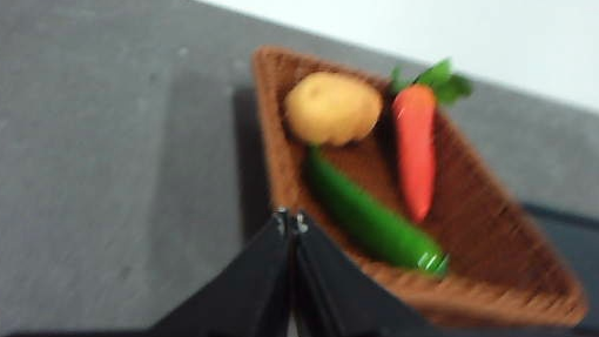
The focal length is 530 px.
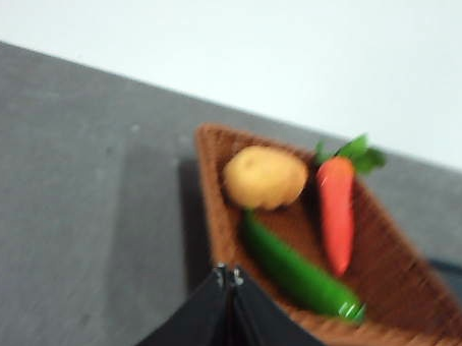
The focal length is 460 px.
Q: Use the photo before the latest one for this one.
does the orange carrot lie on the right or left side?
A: Right.
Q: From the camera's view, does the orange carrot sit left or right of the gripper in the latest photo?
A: Right.
